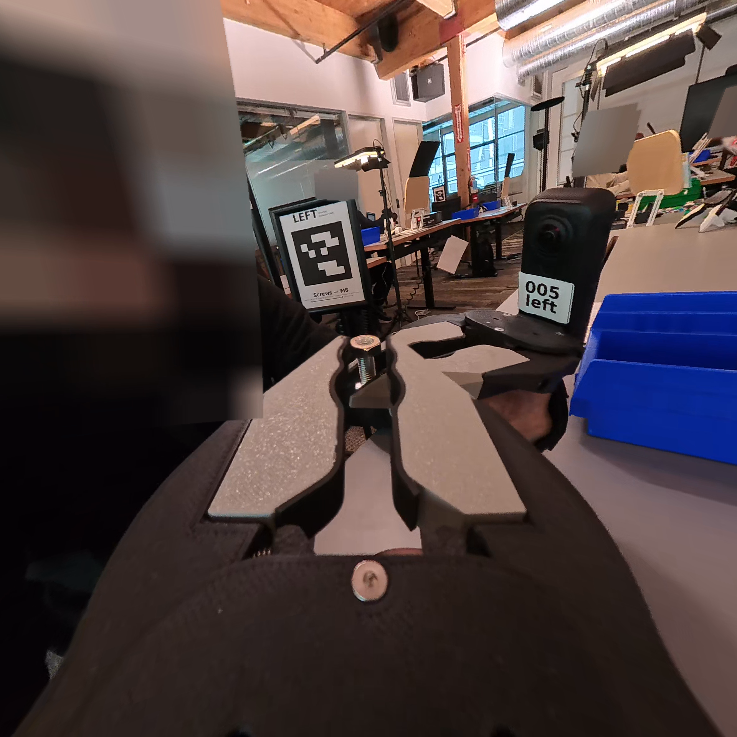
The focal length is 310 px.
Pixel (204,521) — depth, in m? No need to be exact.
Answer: 0.06
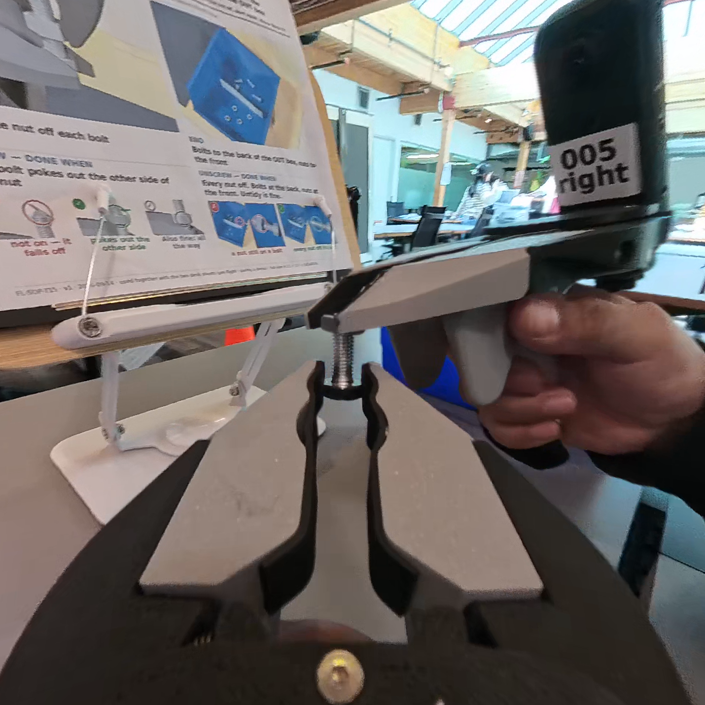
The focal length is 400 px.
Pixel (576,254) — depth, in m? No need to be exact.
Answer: 0.14
